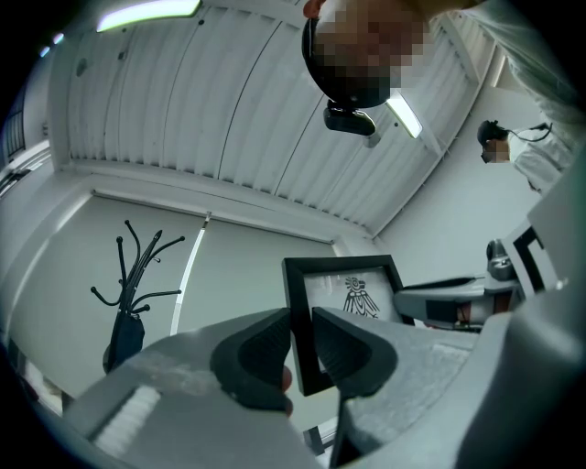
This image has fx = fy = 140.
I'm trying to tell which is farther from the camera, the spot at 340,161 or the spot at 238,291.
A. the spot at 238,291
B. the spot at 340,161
B
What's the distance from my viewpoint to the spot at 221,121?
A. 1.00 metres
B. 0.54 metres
A
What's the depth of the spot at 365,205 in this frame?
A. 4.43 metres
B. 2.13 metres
B
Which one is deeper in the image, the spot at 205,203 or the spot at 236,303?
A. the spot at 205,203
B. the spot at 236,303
A
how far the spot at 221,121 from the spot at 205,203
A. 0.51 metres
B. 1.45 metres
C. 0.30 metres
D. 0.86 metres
D
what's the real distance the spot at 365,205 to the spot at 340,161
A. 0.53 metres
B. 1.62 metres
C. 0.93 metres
C
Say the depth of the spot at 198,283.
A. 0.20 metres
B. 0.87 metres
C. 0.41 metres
B
